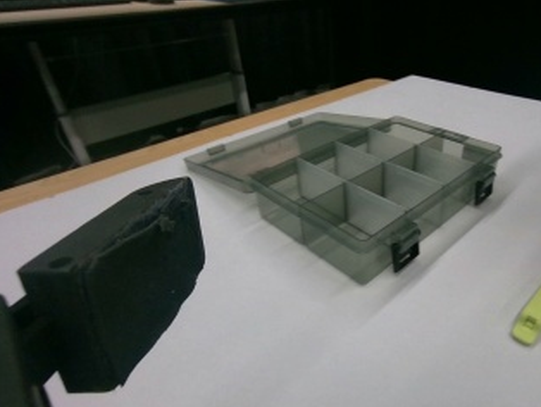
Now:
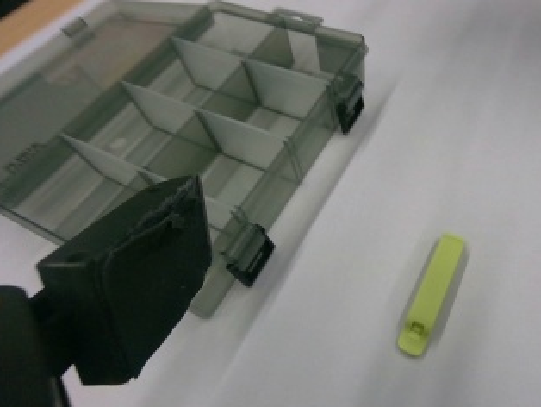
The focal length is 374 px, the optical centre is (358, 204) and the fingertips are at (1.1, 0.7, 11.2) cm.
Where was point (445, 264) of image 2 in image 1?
out of view
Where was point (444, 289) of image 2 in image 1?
out of view
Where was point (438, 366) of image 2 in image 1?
out of view
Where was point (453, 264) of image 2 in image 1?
out of view
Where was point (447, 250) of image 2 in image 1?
out of view
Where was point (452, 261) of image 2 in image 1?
out of view
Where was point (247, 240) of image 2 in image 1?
[410, 232]
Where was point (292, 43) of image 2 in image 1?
[444, 147]
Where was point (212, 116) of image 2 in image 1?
[393, 166]
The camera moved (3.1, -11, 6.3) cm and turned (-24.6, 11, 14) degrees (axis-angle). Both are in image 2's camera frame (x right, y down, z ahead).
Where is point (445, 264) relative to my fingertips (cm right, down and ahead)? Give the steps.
Same point in image 1: out of view, so can't triangulate
Depth ≈ 19.3 cm
Right of the camera = (x - centre x) * depth / focal length = (445 - 358) * 19.3 / 374 = 4.5 cm
Down from the camera = (y - centre y) * depth / focal length = (264 - 204) * 19.3 / 374 = 3.1 cm
Offset = (right, down, depth) - fingertips = (4.5, 3.1, 19.3) - (1.1, 0.7, 11.2) = (3.4, 2.4, 8.1) cm
Would the fingertips close on that exact spot? no
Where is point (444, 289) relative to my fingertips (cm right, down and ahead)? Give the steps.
Same point in image 1: out of view, so can't triangulate
Depth ≈ 18.6 cm
Right of the camera = (x - centre x) * depth / focal length = (444 - 358) * 18.6 / 374 = 4.3 cm
Down from the camera = (y - centre y) * depth / focal length = (289 - 204) * 18.6 / 374 = 4.2 cm
Offset = (right, down, depth) - fingertips = (4.3, 4.2, 18.6) - (1.1, 0.7, 11.2) = (3.2, 3.5, 7.4) cm
Would the fingertips close on that exact spot? no
